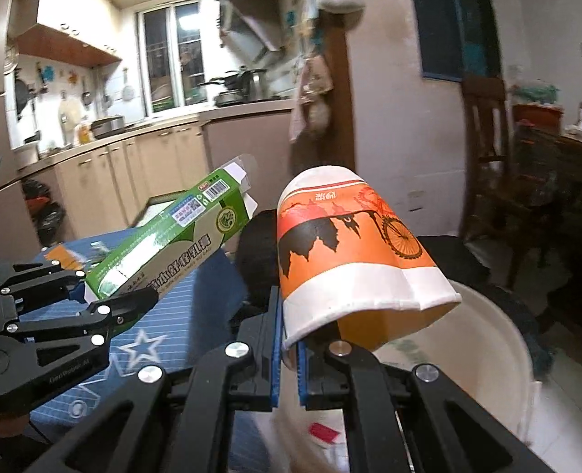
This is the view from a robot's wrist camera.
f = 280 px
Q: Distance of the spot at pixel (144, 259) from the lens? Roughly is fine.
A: 169 mm
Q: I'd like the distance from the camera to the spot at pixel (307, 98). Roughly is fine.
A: 968 mm
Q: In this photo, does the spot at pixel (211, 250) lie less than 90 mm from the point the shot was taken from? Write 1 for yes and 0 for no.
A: 0
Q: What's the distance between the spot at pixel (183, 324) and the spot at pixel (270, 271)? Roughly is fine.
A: 607 mm
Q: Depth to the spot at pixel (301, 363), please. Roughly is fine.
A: 80 mm
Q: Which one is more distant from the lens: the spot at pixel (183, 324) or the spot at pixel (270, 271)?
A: The spot at pixel (270, 271)
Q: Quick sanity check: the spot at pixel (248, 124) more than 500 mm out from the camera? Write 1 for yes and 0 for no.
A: 1
